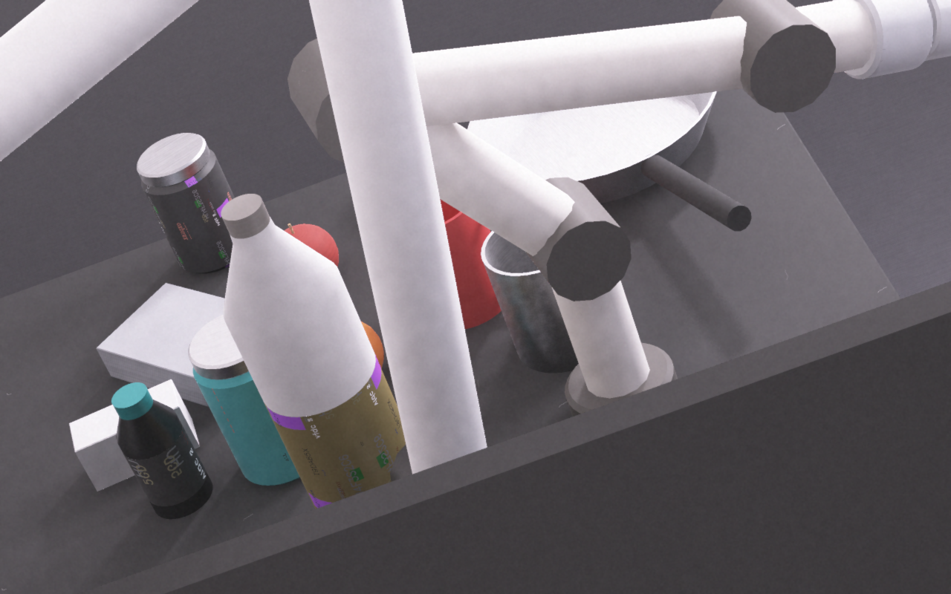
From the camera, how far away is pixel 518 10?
401.2cm

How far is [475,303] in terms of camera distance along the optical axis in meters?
1.706

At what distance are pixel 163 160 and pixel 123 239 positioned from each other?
195.6cm

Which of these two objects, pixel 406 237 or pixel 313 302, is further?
pixel 313 302

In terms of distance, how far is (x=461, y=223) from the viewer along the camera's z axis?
65.53 inches

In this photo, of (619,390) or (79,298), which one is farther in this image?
(79,298)

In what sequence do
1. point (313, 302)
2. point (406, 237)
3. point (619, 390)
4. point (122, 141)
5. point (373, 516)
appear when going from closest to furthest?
1. point (373, 516)
2. point (406, 237)
3. point (313, 302)
4. point (619, 390)
5. point (122, 141)

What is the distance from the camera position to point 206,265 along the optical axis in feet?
6.224

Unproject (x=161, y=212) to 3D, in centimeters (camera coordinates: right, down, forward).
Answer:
(-29.2, -7.8, 186.9)

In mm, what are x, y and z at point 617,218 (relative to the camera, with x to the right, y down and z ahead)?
(125, -69, 1780)

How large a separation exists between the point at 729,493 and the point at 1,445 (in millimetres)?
1029

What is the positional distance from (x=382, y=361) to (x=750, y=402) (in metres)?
0.823

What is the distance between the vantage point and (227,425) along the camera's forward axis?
1593 mm

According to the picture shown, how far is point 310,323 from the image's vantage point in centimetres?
139.0

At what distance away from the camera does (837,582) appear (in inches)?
37.76

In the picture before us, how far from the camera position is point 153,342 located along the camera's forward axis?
1.782 m

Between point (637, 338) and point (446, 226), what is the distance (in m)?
0.217
